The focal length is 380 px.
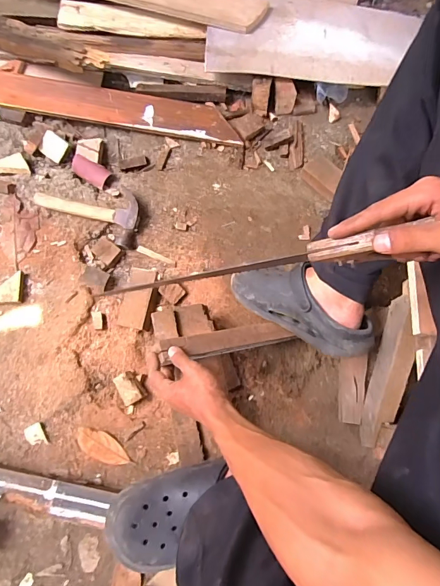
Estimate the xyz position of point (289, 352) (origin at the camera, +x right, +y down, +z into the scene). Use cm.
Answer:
(13.6, 11.3, 73.3)

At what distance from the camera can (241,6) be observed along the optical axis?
85.7cm

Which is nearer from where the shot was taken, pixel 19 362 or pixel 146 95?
pixel 19 362

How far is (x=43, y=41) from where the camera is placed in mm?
802

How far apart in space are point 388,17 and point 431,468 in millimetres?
1093

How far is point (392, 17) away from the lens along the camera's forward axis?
95.1cm

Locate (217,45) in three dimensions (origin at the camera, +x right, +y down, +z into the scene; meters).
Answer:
(-0.005, -0.560, 0.842)

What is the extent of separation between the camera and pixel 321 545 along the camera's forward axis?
0.825 feet

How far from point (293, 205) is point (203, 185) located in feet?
0.655

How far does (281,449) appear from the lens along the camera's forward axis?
352mm

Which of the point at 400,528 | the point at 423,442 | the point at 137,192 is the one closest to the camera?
the point at 400,528

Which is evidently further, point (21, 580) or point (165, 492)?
point (21, 580)

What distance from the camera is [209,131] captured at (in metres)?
0.833

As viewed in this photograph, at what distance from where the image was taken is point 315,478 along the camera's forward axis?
303 millimetres

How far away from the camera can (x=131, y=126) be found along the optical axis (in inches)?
33.07

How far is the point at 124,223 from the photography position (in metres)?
0.777

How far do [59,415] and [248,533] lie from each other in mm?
461

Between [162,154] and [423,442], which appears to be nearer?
[423,442]

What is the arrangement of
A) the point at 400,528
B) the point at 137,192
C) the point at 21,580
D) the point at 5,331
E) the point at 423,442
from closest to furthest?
the point at 400,528 < the point at 423,442 < the point at 21,580 < the point at 5,331 < the point at 137,192

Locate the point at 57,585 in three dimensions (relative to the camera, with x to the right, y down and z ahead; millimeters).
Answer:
(-259, 468, 629)

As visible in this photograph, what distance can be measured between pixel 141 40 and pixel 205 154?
0.299 metres

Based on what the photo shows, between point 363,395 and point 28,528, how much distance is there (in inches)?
24.23

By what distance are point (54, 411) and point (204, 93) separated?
740 millimetres
